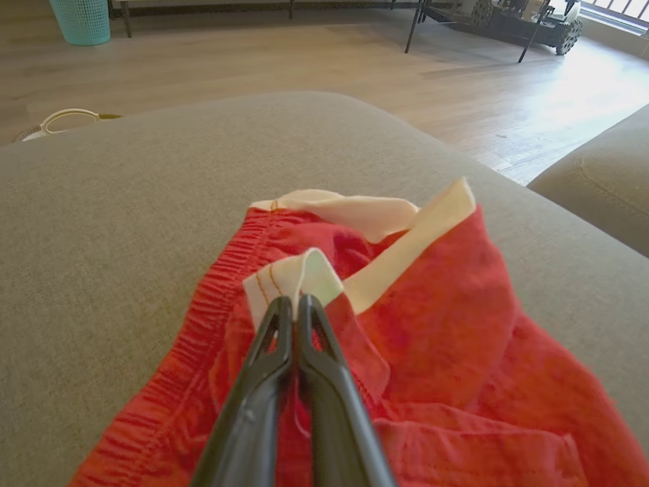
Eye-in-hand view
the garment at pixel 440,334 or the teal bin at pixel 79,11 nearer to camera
The garment
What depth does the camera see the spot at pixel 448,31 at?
2.27 m
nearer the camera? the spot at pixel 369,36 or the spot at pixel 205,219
The spot at pixel 205,219
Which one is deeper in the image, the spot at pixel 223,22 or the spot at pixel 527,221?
The spot at pixel 223,22
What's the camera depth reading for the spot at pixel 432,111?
1.36 m
